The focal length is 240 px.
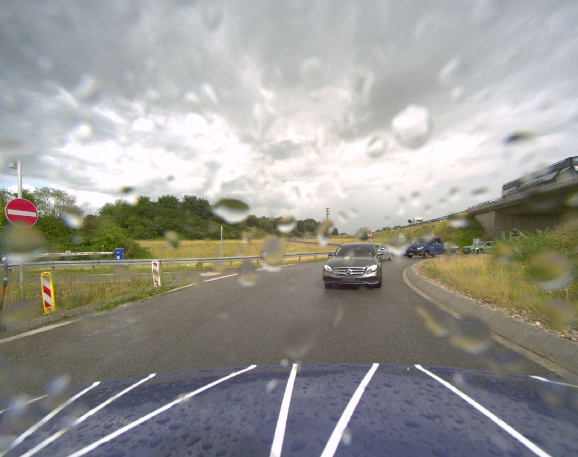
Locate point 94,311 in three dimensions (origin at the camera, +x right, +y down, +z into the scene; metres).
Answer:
(-5.02, 2.16, 6.18)

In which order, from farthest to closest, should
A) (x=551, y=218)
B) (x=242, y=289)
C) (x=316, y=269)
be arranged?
(x=551, y=218) → (x=316, y=269) → (x=242, y=289)

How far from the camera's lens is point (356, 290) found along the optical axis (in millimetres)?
7522

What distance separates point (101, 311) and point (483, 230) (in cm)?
4954

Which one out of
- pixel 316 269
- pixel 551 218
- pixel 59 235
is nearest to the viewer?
pixel 316 269

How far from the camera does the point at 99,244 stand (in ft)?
87.0

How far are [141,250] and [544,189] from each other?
47.4 metres

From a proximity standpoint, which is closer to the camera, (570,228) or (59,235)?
(570,228)

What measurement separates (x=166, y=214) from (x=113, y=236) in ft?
192

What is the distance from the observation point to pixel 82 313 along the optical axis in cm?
594

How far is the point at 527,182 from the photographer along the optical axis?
31.9 metres

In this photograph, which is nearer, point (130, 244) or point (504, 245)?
point (504, 245)

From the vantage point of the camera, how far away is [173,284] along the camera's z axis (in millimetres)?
9579

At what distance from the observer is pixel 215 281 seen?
1067 centimetres

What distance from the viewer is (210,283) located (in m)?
10.4

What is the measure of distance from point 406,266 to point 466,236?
32818mm

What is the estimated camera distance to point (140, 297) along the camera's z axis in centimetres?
731

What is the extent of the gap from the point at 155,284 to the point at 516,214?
4632 centimetres

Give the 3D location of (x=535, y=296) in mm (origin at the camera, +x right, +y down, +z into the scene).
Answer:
(6433, 1786, 5899)

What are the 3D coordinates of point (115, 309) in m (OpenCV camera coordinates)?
(-4.71, 2.21, 6.48)

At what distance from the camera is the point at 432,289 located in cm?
660

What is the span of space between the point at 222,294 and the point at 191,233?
78910 mm
